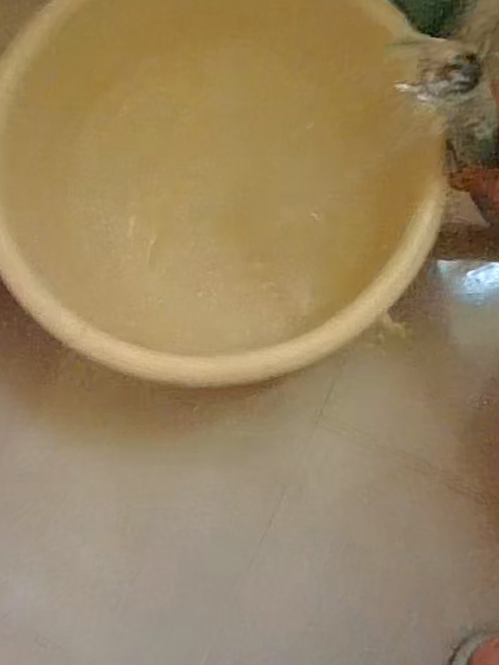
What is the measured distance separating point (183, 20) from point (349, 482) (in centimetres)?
47.4

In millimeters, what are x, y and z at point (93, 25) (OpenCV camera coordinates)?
(-145, -286, 531)

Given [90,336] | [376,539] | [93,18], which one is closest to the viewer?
[90,336]

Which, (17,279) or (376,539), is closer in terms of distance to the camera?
(17,279)

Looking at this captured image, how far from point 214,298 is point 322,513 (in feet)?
0.77

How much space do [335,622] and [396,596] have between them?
63 millimetres

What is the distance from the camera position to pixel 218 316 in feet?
1.82

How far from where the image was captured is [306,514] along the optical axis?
1.887ft

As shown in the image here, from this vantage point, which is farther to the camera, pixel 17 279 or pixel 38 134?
pixel 38 134

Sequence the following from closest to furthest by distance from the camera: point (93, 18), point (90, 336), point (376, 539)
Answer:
point (90, 336), point (93, 18), point (376, 539)

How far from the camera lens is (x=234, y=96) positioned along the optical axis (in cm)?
57.3

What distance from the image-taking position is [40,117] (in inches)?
21.42

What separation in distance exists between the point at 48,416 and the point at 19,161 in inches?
9.75

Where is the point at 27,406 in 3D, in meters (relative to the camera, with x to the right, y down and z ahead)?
(-0.223, 0.074, 0.577)

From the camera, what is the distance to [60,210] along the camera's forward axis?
0.55 meters

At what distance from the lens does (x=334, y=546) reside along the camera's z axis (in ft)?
1.89

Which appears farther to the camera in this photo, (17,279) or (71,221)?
(71,221)

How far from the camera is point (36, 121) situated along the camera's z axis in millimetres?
543

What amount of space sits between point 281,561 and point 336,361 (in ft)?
0.64

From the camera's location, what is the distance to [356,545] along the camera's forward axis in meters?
0.58

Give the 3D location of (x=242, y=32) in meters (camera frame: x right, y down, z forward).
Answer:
(-0.007, -0.284, 0.550)

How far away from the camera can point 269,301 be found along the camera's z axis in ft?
1.83

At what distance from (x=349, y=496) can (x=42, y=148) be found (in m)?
0.45
